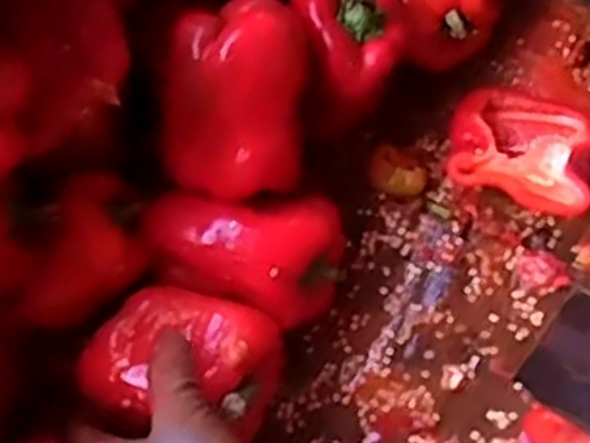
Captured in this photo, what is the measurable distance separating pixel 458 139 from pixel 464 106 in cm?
2.4

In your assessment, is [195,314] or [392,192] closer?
[195,314]

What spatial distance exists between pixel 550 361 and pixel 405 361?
0.412ft

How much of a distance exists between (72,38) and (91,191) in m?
0.093

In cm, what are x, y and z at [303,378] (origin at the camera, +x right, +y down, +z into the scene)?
(0.6, 9.5, 57.9)

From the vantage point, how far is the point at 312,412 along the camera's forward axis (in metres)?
0.572

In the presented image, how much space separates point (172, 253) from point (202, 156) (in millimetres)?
58

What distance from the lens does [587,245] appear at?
58.6 cm

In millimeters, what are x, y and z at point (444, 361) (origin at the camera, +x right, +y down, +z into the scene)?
(90, 84, 566)

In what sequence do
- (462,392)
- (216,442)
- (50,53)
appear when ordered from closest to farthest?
(216,442)
(50,53)
(462,392)

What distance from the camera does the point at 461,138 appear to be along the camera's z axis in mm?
600

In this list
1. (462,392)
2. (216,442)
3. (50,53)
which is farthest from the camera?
(462,392)

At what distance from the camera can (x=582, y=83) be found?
0.615 meters

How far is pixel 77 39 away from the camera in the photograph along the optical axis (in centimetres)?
50.9

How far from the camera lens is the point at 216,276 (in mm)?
542

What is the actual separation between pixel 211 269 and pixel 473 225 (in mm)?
174

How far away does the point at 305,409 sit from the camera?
57.3 cm

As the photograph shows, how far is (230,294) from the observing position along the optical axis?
54.2 cm

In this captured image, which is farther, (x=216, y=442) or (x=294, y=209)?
(x=294, y=209)

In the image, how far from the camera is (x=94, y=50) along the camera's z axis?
0.516m

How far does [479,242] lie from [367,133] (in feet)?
0.355

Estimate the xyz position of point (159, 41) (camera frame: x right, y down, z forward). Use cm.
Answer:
(-8.6, -11.5, 60.2)

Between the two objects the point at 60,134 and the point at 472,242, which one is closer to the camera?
the point at 60,134
